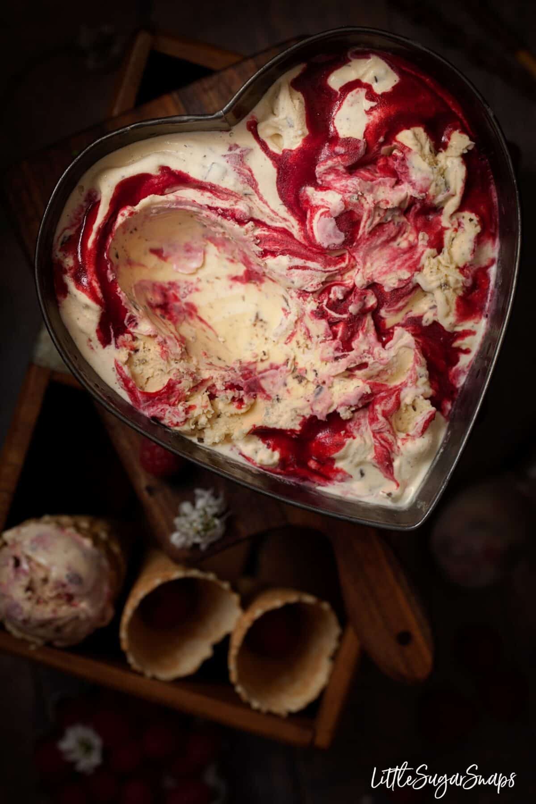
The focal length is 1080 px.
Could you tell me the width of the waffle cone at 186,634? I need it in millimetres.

56 millimetres

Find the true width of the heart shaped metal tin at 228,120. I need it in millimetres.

193 millimetres

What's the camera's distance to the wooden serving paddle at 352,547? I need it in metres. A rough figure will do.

0.50 metres

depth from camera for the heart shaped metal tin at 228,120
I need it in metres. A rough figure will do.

0.43 metres

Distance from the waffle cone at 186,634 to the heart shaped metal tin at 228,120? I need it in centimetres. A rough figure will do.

24 centimetres

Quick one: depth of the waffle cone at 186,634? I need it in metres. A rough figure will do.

0.51 metres

